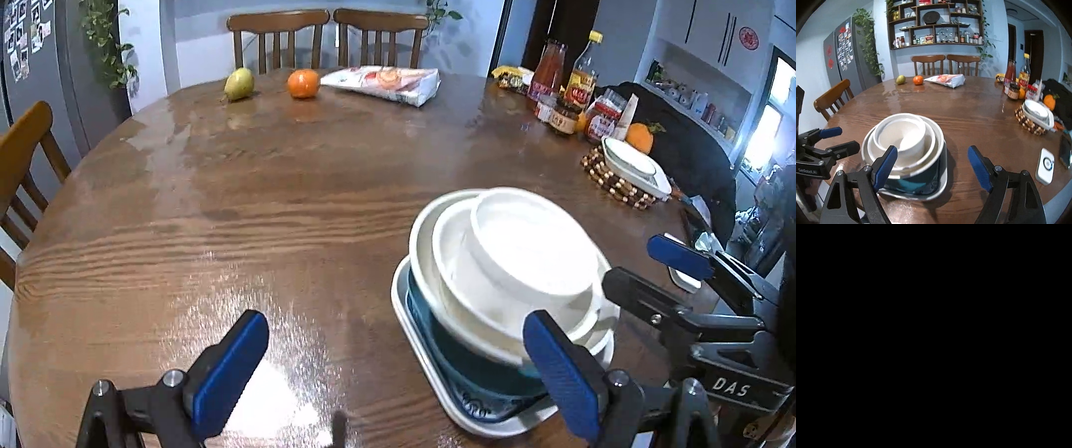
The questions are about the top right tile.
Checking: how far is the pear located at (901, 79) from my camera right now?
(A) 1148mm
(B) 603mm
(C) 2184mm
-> B
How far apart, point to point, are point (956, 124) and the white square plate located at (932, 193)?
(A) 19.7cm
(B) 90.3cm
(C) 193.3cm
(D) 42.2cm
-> A
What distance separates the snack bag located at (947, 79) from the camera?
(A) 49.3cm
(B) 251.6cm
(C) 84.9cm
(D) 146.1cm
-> A
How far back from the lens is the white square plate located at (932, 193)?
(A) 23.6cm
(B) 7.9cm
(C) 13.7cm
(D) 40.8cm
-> C
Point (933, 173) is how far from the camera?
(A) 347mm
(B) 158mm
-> B
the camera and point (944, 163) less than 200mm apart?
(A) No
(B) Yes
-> B
